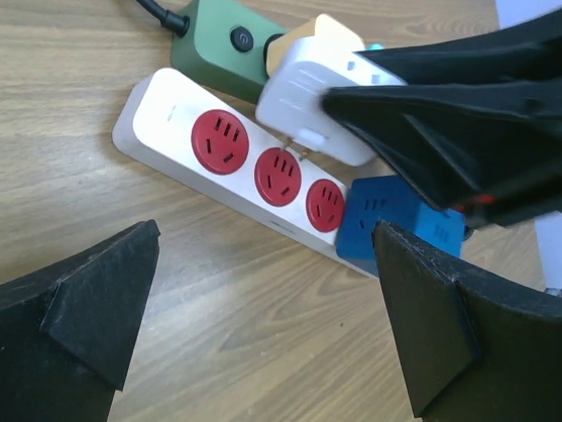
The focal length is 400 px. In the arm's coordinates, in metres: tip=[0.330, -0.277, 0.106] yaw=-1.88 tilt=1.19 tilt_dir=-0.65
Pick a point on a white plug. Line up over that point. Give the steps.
White plug: pixel (313, 68)
Spot straight below the gripper: (160, 237)
Gap right in the image ≈ 0.019 m
Gap up in the image ≈ 0.067 m
Image right, in the arm's axes = (cos(yaw), sin(yaw)) = (cos(-1.88), sin(-1.88)) = (-0.304, -0.953)
Image up, in the arm's axes = (-sin(yaw), cos(yaw)) = (0.953, -0.304)
Move = gap right × image right + gap up × image up = 0.019 × (-0.304, -0.953) + 0.067 × (0.953, -0.304) = (0.058, -0.038) m
Goal = tip + move = (0.330, -0.277) + (0.058, -0.038) = (0.388, -0.315) m
Length of the move = √(0.058² + (-0.038)²) = 0.069 m
Lined up before moving (within 0.02 m)? 0.069 ≥ 0.02, so no
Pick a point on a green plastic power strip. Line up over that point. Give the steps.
Green plastic power strip: pixel (205, 54)
Spot straight below the gripper: (160, 237)
Gap right in the image ≈ 0.007 m
Gap up in the image ≈ 0.100 m
Image right, in the arm's axes = (cos(yaw), sin(yaw)) = (cos(-1.88), sin(-1.88)) = (-0.304, -0.953)
Image up, in the arm's axes = (-sin(yaw), cos(yaw)) = (0.953, -0.304)
Move = gap right × image right + gap up × image up = 0.007 × (-0.304, -0.953) + 0.100 × (0.953, -0.304) = (0.093, -0.037) m
Goal = tip + move = (0.330, -0.277) + (0.093, -0.037) = (0.423, -0.314) m
Length of the move = √(0.093² + (-0.037)²) = 0.100 m
Lined up before moving (within 0.02 m)? 0.100 ≥ 0.02, so no
